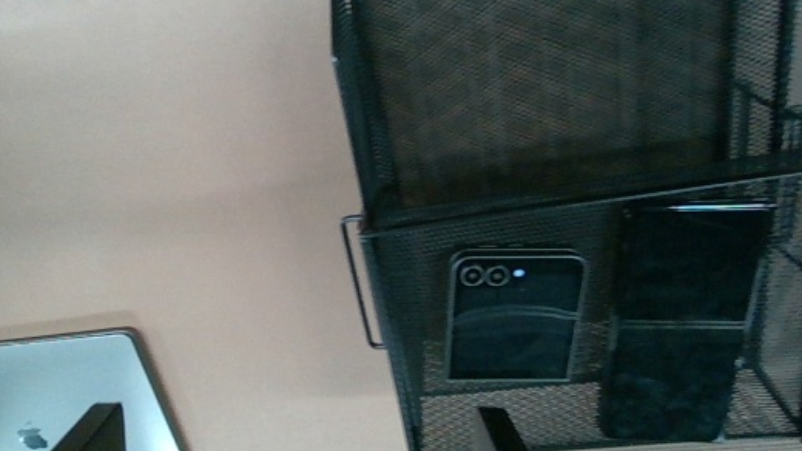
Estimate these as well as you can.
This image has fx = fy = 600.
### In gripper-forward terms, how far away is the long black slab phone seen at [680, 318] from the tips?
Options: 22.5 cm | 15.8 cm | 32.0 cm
15.8 cm

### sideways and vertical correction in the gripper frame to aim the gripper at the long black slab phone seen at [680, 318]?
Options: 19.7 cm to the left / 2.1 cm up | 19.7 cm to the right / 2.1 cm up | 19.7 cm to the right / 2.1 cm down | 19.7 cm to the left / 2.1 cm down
19.7 cm to the right / 2.1 cm down

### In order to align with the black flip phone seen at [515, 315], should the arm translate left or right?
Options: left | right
right

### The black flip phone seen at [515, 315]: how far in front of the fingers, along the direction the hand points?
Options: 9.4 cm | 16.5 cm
16.5 cm

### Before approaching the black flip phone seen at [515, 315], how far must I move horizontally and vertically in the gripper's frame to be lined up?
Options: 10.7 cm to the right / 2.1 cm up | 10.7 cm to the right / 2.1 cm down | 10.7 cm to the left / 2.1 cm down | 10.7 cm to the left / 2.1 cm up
10.7 cm to the right / 2.1 cm down

